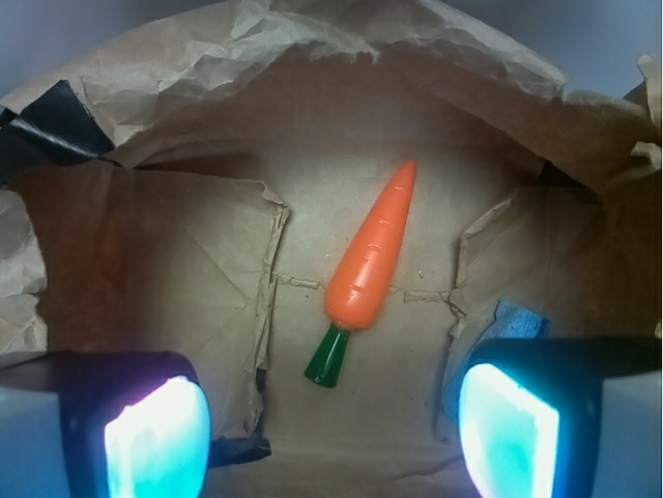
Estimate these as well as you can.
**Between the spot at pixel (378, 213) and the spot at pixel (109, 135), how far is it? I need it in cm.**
12.5 cm.

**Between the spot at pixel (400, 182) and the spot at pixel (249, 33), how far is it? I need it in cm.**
11.2 cm.

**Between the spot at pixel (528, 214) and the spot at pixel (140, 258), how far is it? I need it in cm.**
22.2 cm.

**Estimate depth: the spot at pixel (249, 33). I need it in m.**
0.095 m.

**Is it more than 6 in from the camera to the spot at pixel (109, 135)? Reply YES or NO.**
NO.

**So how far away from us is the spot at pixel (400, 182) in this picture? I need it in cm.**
18.3 cm.

